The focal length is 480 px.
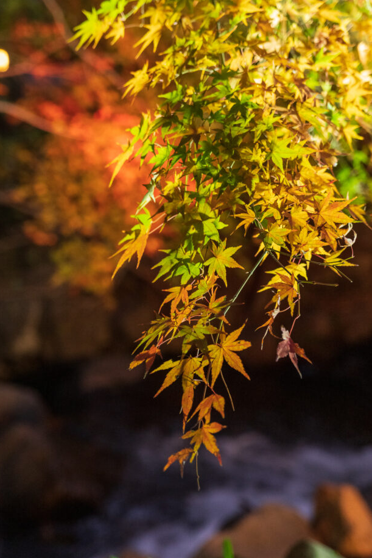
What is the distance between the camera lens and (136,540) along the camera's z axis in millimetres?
6046

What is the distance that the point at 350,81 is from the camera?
172 centimetres

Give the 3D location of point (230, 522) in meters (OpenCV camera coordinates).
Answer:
(0.47, 2.59, 5.08)

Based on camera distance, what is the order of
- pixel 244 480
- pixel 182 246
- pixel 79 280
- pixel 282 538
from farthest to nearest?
pixel 79 280, pixel 244 480, pixel 282 538, pixel 182 246

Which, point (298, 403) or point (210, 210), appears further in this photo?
point (298, 403)

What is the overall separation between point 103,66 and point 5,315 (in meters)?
5.19

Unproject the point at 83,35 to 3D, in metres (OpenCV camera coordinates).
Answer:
(-0.38, -0.90, 1.76)

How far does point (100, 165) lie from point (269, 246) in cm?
705

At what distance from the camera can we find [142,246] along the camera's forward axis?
130cm

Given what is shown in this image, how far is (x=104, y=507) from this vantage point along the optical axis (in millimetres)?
6363

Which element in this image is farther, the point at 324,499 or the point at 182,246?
the point at 324,499

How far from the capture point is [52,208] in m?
8.18

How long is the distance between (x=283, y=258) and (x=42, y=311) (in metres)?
5.48

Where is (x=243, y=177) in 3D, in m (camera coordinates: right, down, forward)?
(0.16, -0.27, 1.29)

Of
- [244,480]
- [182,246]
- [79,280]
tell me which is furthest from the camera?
[79,280]

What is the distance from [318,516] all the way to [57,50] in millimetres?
9227

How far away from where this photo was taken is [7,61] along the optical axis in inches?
229

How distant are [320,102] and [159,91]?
16.2ft

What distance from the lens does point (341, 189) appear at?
2360mm

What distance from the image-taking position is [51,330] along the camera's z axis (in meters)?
9.80

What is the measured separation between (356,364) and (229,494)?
3.87 m

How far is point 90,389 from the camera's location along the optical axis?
375 inches
